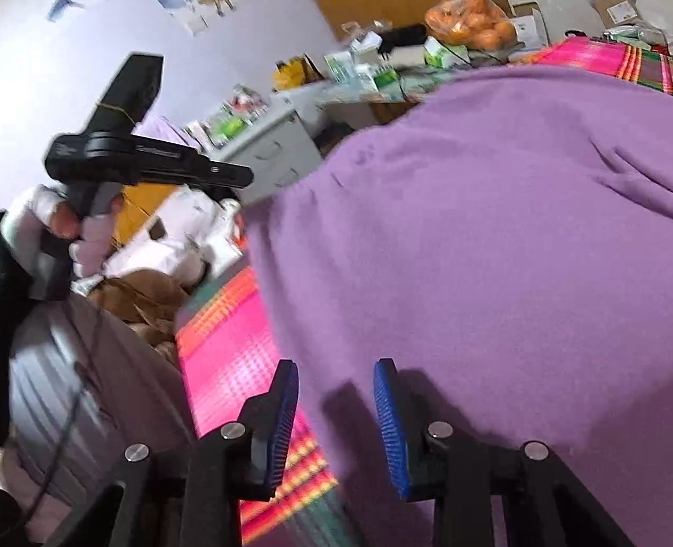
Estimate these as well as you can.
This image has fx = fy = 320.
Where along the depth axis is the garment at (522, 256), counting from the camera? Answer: 13.7 cm
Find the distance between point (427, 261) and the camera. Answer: 16.3 cm
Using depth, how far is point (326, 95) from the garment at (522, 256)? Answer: 115.0 cm
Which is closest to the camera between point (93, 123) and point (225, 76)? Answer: point (93, 123)
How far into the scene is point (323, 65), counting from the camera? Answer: 140.7 cm
